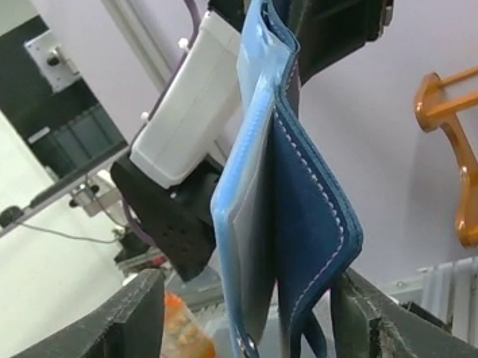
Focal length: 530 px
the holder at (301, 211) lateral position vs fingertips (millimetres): right: 14
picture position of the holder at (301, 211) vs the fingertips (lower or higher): higher
